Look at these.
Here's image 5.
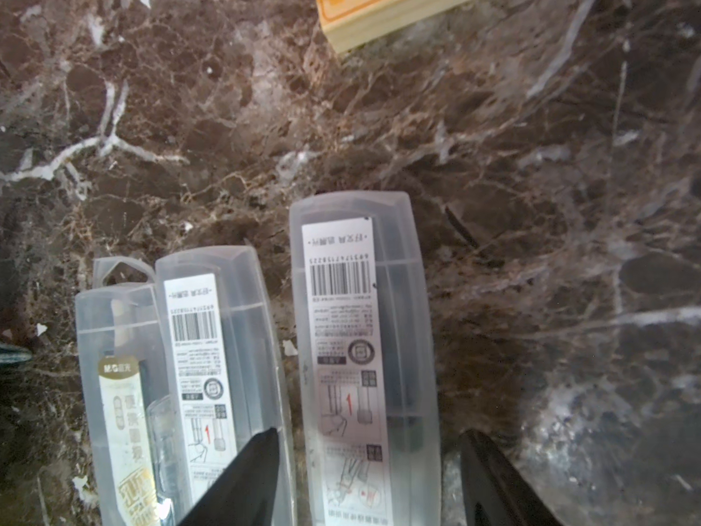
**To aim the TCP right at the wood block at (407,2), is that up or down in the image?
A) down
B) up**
B

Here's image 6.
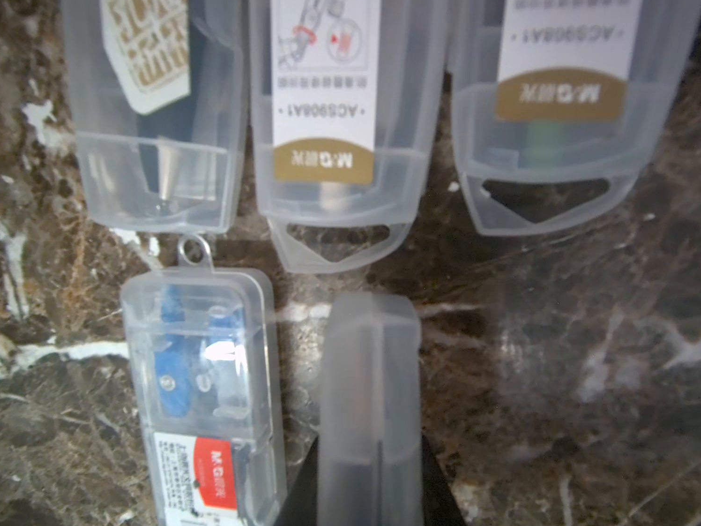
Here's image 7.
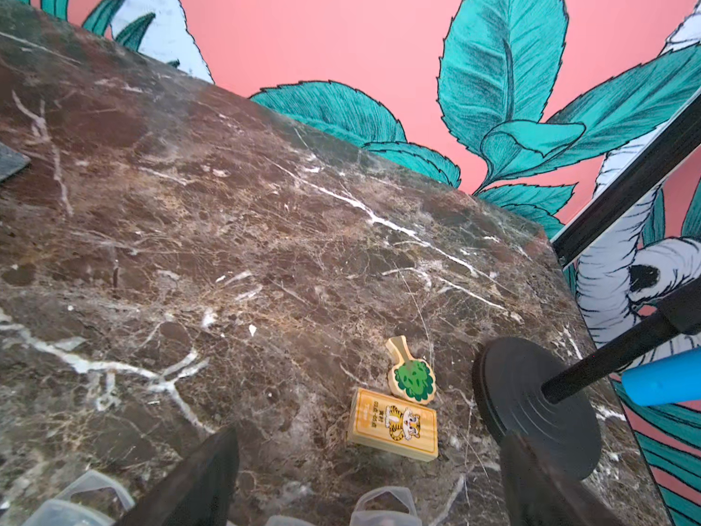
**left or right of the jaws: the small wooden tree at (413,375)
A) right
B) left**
A

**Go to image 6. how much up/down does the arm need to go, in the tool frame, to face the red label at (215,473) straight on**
1.1 centimeters down

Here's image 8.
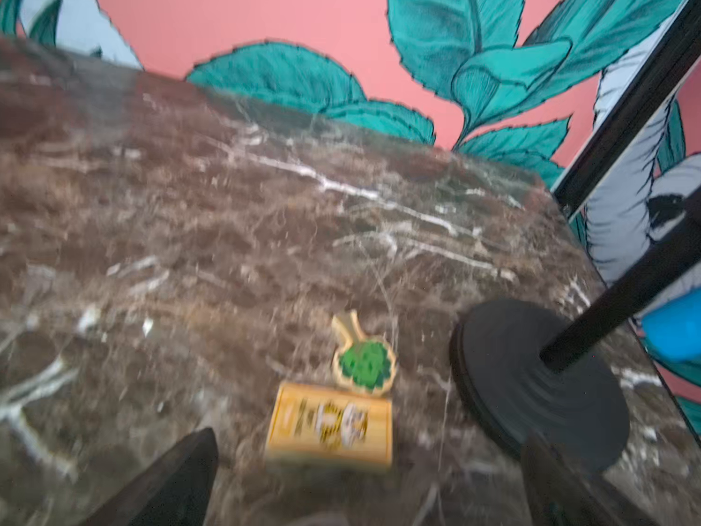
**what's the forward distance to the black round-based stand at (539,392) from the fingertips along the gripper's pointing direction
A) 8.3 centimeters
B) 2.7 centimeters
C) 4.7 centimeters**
A

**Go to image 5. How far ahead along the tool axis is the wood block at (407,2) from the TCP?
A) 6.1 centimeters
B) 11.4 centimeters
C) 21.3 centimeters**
A

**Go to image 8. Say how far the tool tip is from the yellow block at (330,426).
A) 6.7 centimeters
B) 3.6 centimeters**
A

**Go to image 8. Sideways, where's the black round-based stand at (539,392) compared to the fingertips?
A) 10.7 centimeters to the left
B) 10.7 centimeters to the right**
B

